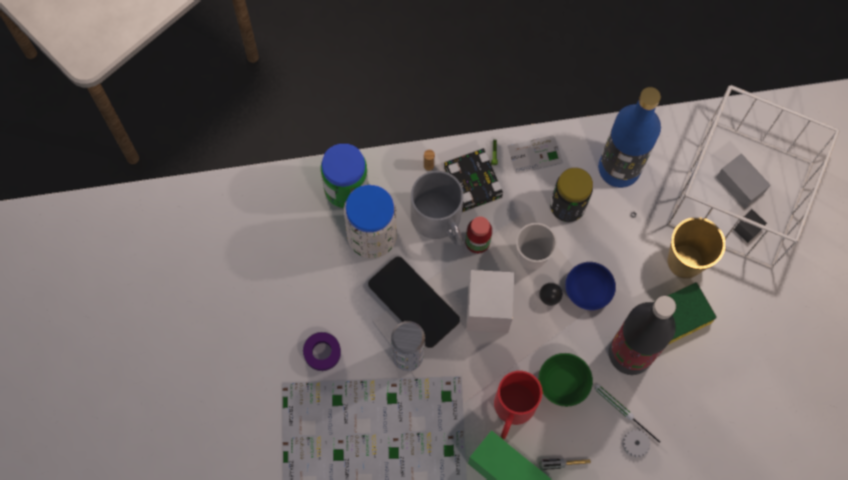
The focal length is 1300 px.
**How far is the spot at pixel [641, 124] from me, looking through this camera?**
2.04 metres

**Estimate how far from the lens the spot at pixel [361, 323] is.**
2.18 metres

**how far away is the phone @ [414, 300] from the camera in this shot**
2.18 metres

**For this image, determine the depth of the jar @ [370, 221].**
2.08 metres

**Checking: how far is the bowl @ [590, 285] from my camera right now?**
2.20 metres

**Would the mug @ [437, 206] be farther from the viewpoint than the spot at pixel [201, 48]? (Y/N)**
N

